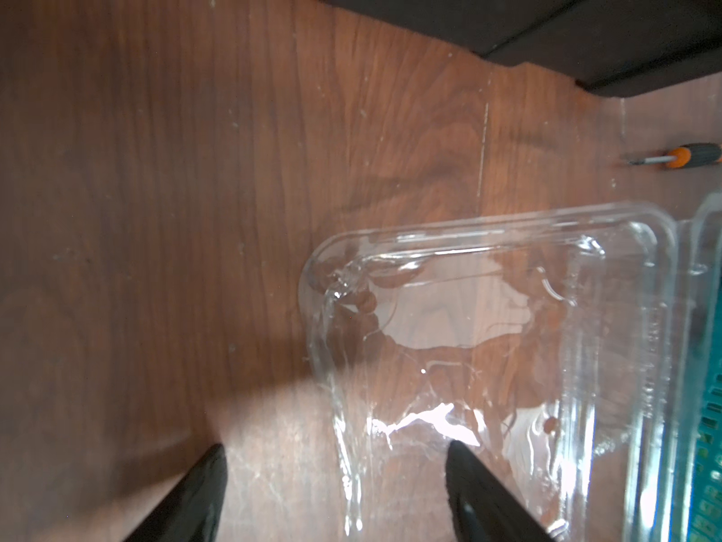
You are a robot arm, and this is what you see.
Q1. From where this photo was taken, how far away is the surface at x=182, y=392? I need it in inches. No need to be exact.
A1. Roughly 3in from the viewpoint.

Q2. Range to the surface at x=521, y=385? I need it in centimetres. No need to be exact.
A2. Approximately 16cm.

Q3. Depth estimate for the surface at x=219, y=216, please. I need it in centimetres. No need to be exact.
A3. Estimated at 9cm.

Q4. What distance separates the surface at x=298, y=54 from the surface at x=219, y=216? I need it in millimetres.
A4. roughly 52mm

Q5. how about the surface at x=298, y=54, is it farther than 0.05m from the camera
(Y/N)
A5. Y.

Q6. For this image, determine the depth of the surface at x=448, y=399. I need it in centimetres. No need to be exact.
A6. Estimated at 14cm.

